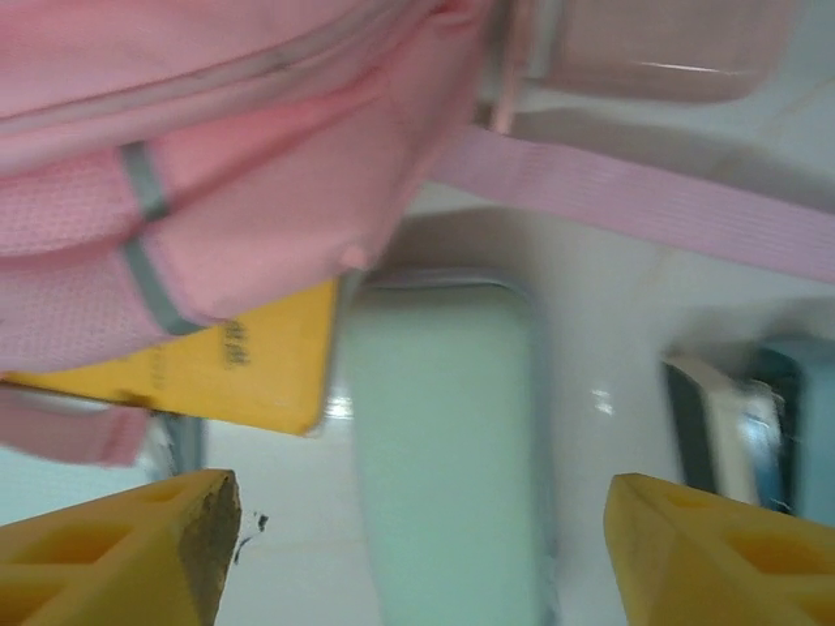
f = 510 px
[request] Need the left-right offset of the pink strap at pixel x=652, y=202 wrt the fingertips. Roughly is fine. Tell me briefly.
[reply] Looks like 9cm right.
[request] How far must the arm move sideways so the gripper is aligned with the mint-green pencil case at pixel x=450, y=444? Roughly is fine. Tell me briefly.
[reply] Something like 1cm right.
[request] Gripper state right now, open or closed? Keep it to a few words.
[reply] It's open
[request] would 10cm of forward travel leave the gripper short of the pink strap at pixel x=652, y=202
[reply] Yes.
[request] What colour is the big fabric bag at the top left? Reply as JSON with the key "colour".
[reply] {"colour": "pink"}
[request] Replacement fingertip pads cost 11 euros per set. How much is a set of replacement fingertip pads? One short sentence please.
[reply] A set costs 11 euros.
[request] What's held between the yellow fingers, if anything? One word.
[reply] Nothing
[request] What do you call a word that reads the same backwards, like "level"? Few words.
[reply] A palindrome
